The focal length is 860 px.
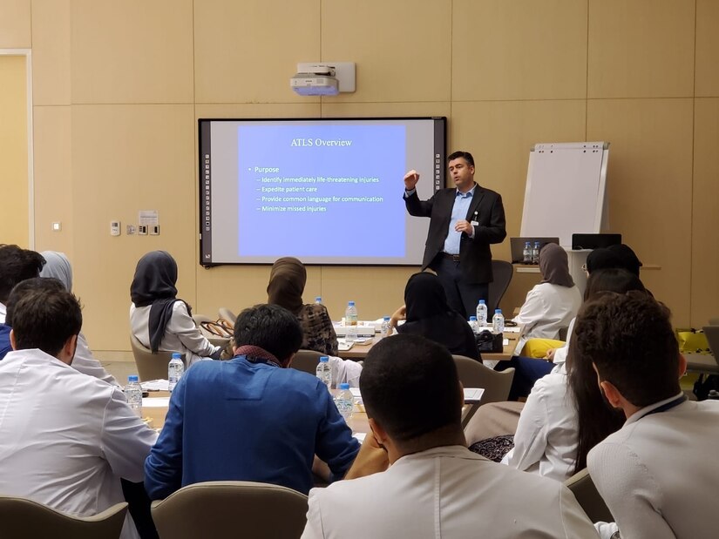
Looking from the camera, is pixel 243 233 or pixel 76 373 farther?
pixel 243 233

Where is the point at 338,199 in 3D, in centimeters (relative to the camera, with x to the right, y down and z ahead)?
(-21, -70, 862)

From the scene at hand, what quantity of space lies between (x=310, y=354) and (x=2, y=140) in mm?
6495

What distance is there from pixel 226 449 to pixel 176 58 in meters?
6.97

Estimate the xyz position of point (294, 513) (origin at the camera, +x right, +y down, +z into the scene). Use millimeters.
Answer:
(-165, 615, 2174)

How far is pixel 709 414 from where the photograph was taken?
69.1 inches

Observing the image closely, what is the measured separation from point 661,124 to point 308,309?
500 cm

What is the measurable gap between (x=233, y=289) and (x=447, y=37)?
331cm

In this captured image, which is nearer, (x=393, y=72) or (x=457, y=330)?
(x=457, y=330)

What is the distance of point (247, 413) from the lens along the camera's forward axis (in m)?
2.50

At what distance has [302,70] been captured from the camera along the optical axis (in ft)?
27.5

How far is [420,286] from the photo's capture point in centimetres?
454

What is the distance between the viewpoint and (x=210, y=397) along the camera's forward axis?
99.3 inches

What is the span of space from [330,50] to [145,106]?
6.55 feet

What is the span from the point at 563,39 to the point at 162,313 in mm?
5055

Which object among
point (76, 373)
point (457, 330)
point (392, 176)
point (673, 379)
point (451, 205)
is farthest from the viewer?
point (392, 176)

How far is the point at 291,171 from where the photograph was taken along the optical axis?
28.4ft

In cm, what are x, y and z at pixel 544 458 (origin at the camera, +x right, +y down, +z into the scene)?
(58, 59, 271)

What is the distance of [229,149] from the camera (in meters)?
8.69

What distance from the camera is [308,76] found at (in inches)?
326

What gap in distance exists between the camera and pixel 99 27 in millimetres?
8828

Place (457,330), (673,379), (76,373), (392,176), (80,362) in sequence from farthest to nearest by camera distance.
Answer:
(392,176)
(457,330)
(80,362)
(76,373)
(673,379)

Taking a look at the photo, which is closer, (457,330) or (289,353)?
(289,353)
